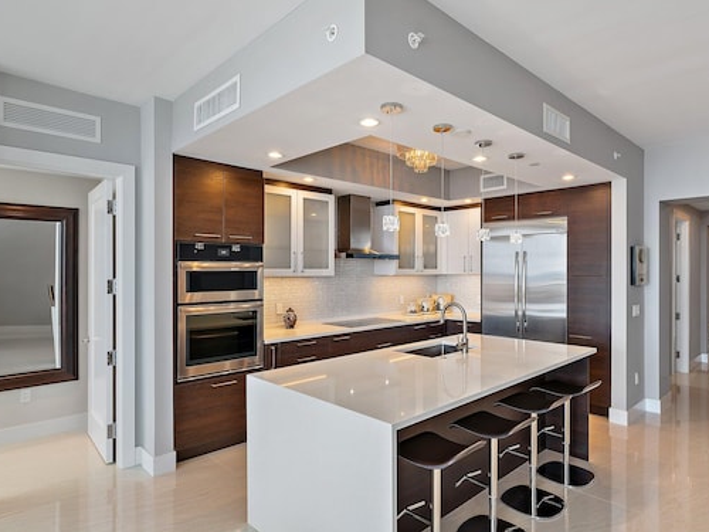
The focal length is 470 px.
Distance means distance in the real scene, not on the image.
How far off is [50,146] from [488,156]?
10.2ft

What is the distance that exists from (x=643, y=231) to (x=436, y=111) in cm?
350

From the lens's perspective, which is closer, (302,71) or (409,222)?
(302,71)

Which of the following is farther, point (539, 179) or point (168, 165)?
point (539, 179)

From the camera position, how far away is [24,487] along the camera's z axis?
3.35 metres

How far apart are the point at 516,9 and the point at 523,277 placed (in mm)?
3517

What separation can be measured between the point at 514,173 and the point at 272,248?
2345 millimetres

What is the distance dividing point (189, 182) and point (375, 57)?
7.27 feet

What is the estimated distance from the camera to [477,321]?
5955 mm

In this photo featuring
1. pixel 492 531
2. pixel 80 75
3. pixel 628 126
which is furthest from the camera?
pixel 628 126

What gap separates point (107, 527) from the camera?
2.82 m

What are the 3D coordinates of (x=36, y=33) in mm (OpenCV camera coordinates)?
(-1726, -1263, 2629)

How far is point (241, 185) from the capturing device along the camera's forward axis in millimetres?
4044

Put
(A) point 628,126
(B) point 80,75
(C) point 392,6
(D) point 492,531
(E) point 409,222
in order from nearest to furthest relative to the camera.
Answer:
(C) point 392,6
(D) point 492,531
(B) point 80,75
(A) point 628,126
(E) point 409,222

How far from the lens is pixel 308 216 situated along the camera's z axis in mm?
4889

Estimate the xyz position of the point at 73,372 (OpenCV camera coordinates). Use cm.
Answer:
(-268, 101, 458)

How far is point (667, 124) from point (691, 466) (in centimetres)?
284

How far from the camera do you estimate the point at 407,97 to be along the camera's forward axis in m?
2.42

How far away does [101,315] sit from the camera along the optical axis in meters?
3.75

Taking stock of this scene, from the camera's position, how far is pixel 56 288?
15.0ft

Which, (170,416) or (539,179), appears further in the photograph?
(539,179)

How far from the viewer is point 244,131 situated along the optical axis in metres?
3.04

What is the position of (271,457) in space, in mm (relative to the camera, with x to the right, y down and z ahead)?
(-458, 1063, 2638)
